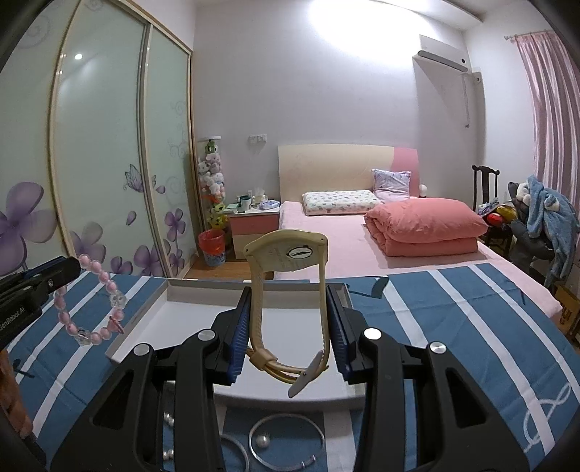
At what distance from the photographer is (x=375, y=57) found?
1.68 meters

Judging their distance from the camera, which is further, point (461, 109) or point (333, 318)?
point (461, 109)

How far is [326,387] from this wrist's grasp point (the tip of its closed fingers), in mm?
158

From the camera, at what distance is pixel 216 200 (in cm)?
204.9

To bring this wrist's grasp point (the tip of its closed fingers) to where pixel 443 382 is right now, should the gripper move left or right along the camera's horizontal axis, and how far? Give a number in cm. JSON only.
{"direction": "right", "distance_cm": 4.7}

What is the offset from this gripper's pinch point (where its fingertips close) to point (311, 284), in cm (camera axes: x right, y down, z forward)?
(3.4, 4.2, 22.7)

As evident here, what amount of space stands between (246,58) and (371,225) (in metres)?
2.02

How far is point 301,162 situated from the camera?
6.722 feet

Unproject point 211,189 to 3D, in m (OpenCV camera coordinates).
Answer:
(-0.733, -0.431, 1.980)

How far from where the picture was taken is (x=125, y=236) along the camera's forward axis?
3.642 feet

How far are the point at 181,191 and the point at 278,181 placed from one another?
0.95m

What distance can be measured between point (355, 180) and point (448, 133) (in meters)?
1.39

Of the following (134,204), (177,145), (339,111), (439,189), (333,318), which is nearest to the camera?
(333,318)

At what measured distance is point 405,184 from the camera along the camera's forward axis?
1.98 metres

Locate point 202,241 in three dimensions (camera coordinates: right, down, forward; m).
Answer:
(-0.780, 0.055, 1.914)

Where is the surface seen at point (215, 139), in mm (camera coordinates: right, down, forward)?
(-701, -914, 1904)

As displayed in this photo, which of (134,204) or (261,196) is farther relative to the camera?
(261,196)

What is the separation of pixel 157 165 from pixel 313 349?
5.584 ft

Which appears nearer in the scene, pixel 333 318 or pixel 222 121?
pixel 333 318

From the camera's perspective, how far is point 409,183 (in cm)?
204.1

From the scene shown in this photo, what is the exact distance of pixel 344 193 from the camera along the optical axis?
78.40 inches

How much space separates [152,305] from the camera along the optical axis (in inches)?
12.55

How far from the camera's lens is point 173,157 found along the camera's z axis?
65.63 inches

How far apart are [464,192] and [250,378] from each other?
3037mm

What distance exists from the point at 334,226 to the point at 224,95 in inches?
66.04

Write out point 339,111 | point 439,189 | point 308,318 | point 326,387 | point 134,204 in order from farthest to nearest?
point 439,189, point 339,111, point 134,204, point 308,318, point 326,387

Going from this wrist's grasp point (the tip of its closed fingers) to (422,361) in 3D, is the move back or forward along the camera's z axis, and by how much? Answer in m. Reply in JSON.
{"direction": "back", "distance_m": 0.066}
